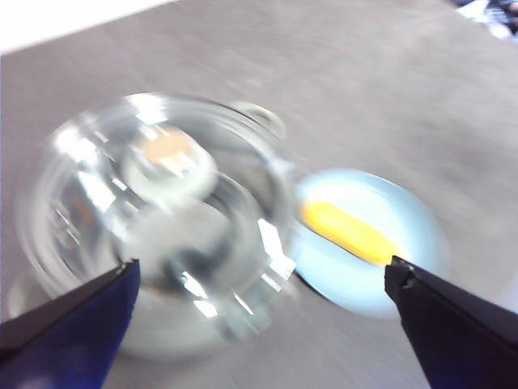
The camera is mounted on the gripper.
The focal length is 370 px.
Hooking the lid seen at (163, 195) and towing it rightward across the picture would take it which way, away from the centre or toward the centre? toward the centre
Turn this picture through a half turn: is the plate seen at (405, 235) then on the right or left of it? left
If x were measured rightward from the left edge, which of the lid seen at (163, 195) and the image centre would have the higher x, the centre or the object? the centre
